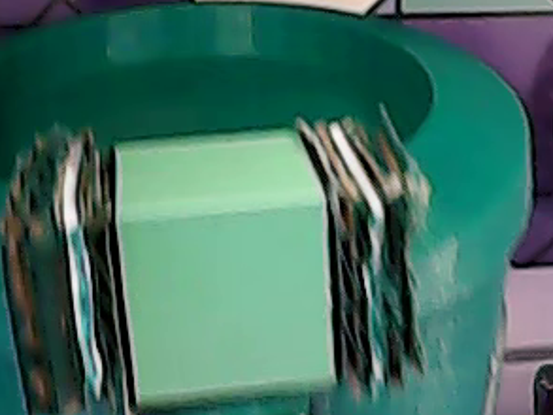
What's the depth of point (x=521, y=268) in this frame?
a: 233 mm
b: 370 mm
b
What's the depth of point (x=474, y=44) in this frame?
a: 170 mm
b: 87 mm
c: 335 mm
d: 44 mm
c
What's the depth of point (x=0, y=36) in this frame?
a: 668 mm
b: 331 mm
c: 1349 mm
b
What's the depth of point (x=391, y=6) in this frame?
a: 616 mm
b: 1156 mm
c: 175 mm
d: 328 mm
d
What's the depth of point (x=55, y=17) in this frame?
a: 187 mm
b: 329 mm
c: 578 mm
b
